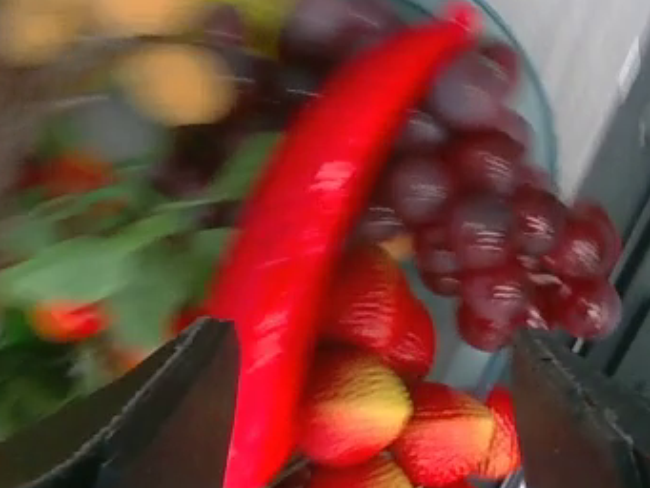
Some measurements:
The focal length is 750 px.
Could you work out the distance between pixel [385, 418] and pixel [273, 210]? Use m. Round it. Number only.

0.08

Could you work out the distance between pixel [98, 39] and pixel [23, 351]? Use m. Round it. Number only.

0.13

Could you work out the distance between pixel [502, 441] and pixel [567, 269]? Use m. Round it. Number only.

0.09

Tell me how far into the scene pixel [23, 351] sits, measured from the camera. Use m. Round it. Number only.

0.26

